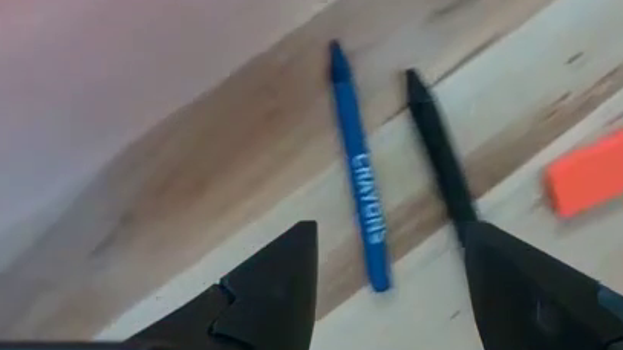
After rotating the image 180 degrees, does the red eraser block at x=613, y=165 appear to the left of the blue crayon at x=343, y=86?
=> yes
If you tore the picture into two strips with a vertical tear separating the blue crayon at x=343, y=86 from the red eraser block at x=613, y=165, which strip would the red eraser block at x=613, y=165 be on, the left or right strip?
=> right
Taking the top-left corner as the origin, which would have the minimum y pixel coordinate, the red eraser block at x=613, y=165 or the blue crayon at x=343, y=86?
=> the blue crayon
